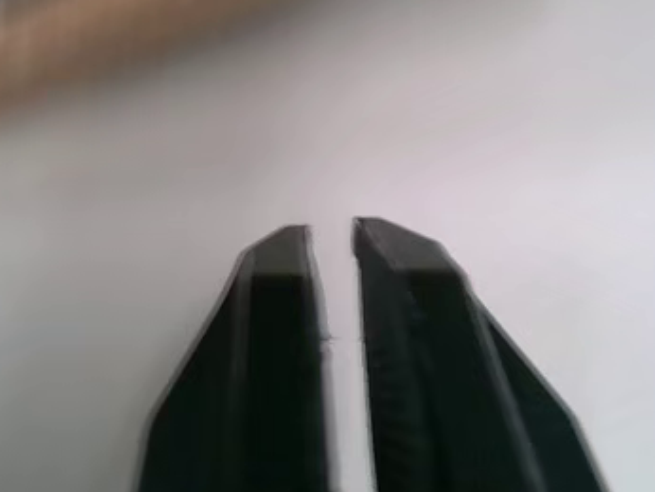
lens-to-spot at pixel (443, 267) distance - 8.0 cm
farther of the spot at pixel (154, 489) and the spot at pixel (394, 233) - the spot at pixel (394, 233)
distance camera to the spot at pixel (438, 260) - 8.2 cm
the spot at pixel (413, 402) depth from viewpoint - 7.0 cm
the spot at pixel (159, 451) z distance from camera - 6.8 cm
